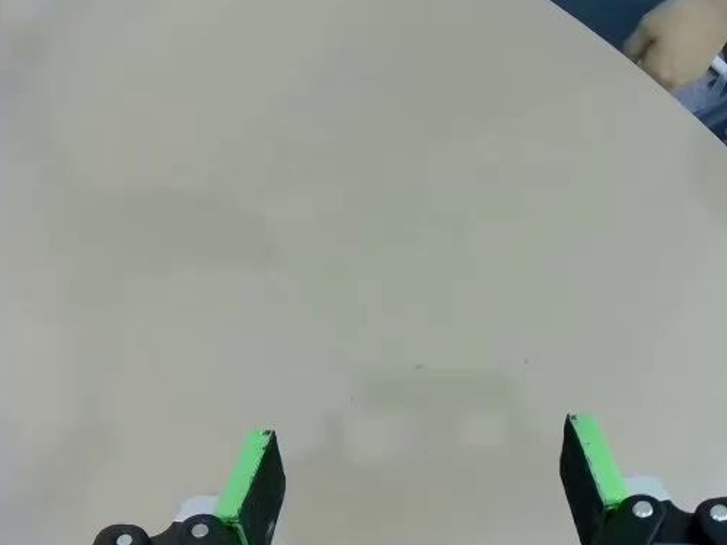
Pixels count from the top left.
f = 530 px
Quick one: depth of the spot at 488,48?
11.8 inches
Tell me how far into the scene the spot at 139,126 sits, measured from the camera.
11.6 inches
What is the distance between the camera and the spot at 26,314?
10.9 inches
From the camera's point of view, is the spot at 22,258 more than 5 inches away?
yes
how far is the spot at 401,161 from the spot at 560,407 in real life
6.3 inches
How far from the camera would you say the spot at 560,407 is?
10.5 inches
